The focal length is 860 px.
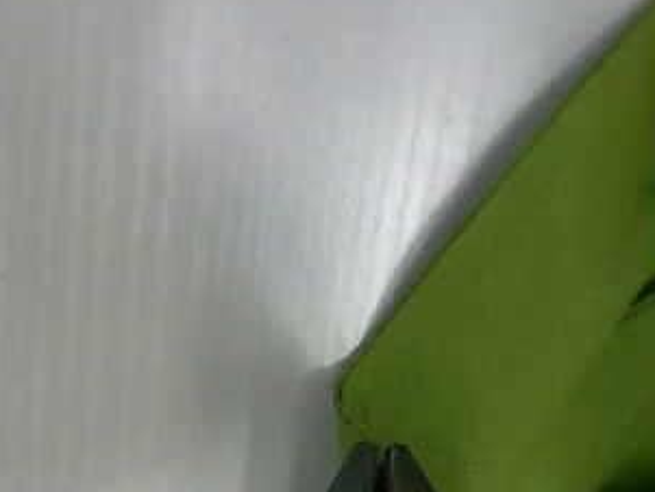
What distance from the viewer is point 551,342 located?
170mm

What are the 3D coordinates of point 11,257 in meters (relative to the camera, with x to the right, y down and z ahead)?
(-0.051, 0.002, 0.144)

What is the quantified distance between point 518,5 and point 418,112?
0.088ft

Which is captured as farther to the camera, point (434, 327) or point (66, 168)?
point (434, 327)

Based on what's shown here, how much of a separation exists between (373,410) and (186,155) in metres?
0.060

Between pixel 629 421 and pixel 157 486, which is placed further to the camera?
pixel 629 421

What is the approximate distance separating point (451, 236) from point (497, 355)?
2.6cm

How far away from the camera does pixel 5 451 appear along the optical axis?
15.0 cm

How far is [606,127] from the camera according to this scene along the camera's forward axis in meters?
0.165

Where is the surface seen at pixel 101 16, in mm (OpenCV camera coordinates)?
(-35, -35, 141)

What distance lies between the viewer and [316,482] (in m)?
0.169

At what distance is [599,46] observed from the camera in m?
0.167

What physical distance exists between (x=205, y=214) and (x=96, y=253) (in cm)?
1.9

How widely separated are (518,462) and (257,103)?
0.091 metres

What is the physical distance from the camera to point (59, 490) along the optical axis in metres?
0.154

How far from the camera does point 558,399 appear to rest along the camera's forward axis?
175mm

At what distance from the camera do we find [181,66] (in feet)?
0.479

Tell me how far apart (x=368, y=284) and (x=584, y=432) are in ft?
0.198

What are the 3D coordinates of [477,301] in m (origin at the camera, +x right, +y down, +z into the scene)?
(0.030, 0.011, 0.167)

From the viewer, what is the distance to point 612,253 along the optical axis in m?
0.169

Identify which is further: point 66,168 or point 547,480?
point 547,480
